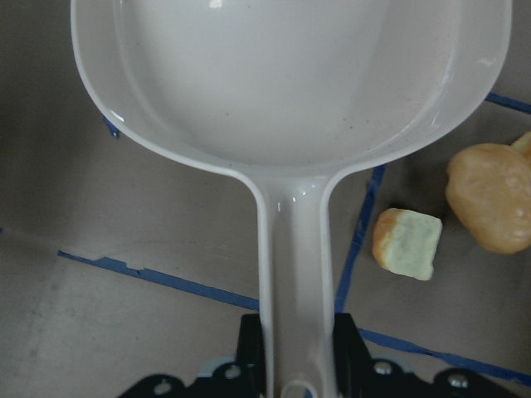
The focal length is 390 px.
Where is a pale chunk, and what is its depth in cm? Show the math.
Location: (406, 244)
Endpoints: (398, 274), (411, 210)
Apparent size = sqrt((411 - 398)^2 + (274 - 210)^2) = 65 px
Actual size: about 6.0 cm
Depth = focal length * actual size / apparent size = 390 * 6.0 / 65 = 36.0 cm
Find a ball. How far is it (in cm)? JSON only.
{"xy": [490, 199], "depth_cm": 32.6}
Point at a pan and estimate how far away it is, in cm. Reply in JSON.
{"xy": [290, 74], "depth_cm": 22.4}
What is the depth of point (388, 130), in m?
0.210
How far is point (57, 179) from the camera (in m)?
0.369
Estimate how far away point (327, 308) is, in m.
0.146
